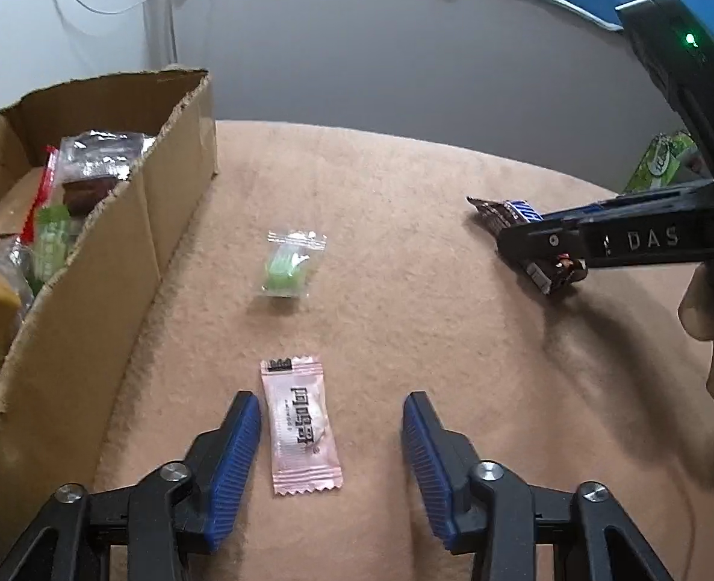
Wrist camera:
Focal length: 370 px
> Estimate the camera's range to pixel <419, 143>.
(A) 0.071 metres (B) 0.269 metres (C) 0.138 metres (D) 0.523 metres
B
> Estimate the camera's range to pixel <366, 365>.
(A) 0.139 metres (B) 0.096 metres (C) 0.203 metres (D) 0.296 metres
A
> Estimate the camera's range to pixel <15, 297>.
(A) 0.141 metres (B) 0.080 metres (C) 0.045 metres
B
> Estimate the camera's range to pixel <161, 455>.
(A) 0.049 metres (B) 0.101 metres
B
